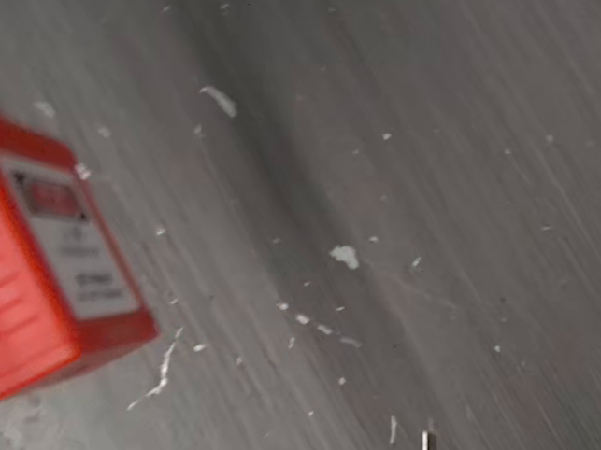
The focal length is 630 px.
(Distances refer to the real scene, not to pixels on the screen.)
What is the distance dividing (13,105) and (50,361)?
0.601 feet

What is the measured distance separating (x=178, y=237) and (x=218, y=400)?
0.06 meters

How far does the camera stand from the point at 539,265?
0.24 meters

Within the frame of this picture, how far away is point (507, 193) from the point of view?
0.25 meters

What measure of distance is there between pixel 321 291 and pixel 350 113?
70mm

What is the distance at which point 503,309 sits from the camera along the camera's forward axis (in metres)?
0.24

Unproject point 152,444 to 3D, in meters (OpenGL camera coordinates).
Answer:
(-0.051, -0.075, -0.232)

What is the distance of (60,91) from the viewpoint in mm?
273

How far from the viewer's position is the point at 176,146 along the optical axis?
0.867 feet

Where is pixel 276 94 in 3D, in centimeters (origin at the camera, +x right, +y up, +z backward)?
(-0.7, 4.6, -26.9)

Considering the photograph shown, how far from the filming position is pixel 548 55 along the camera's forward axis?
26.8 centimetres

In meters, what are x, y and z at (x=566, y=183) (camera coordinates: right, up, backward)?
(0.110, 0.016, -0.251)

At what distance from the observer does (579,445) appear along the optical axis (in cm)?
22.0

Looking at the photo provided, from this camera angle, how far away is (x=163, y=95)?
0.27 meters

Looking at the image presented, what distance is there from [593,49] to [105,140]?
7.97 inches

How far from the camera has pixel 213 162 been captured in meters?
0.26

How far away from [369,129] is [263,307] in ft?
0.26

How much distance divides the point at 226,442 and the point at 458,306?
99 mm
